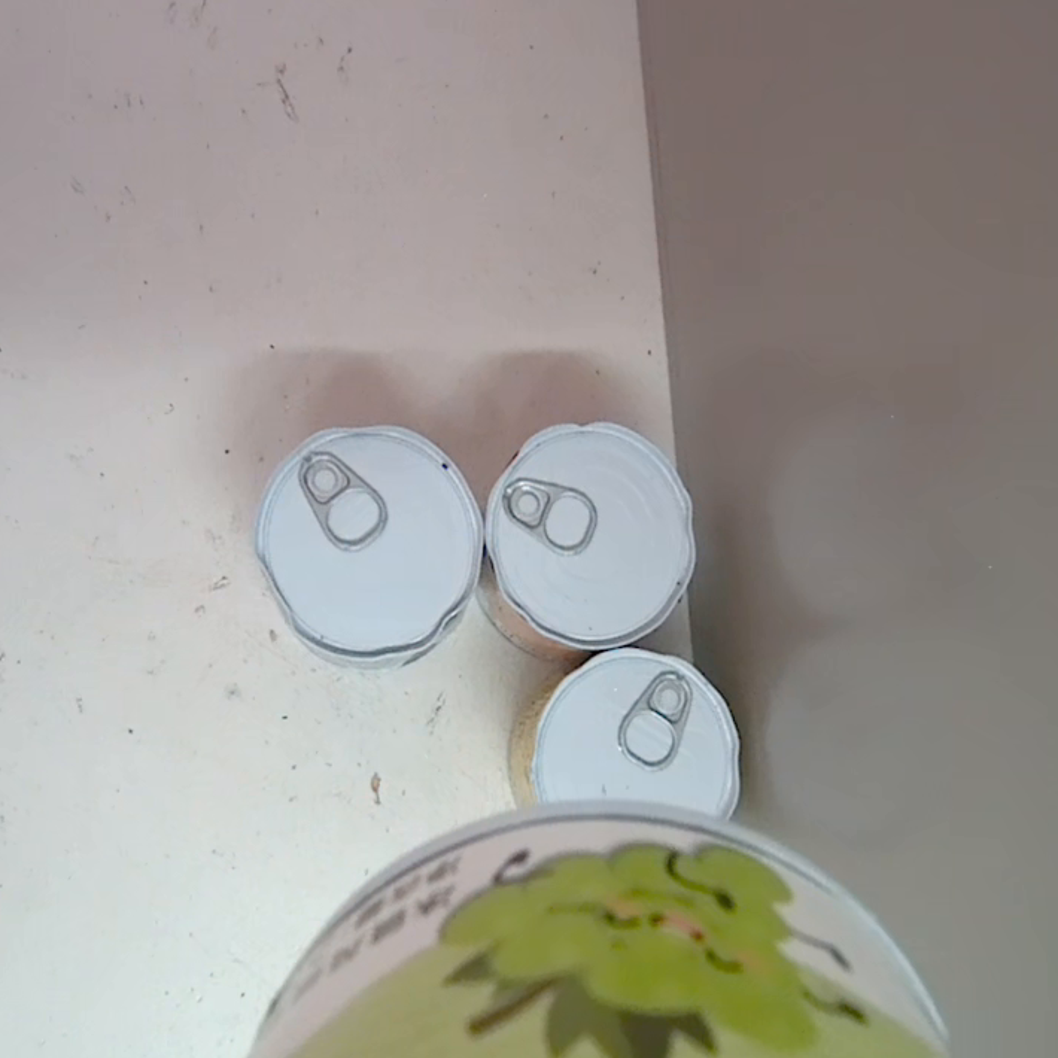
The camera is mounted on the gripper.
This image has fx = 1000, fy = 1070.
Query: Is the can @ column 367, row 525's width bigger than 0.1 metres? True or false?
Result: False.
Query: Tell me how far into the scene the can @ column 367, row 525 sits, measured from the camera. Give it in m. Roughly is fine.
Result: Roughly 0.33 metres.
